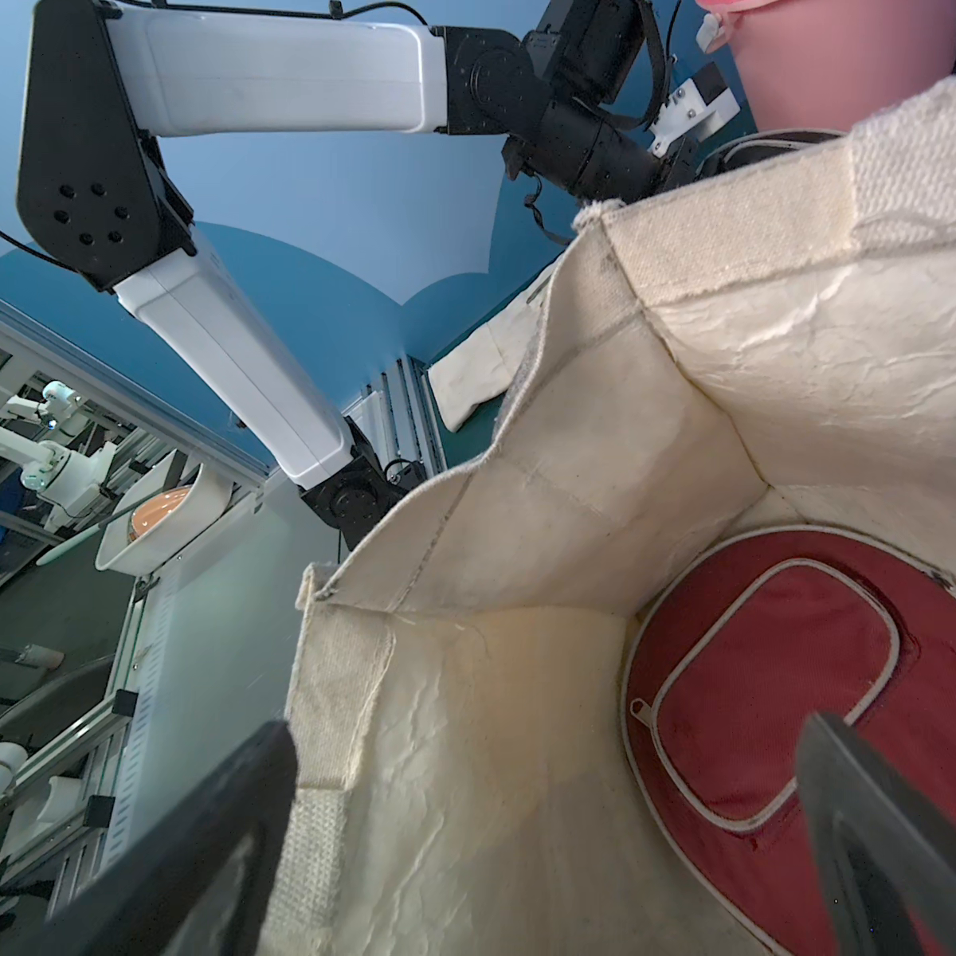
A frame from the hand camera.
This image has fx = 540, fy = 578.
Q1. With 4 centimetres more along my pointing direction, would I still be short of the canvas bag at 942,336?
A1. Yes

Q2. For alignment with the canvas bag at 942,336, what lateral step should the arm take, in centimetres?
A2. 12.3 right

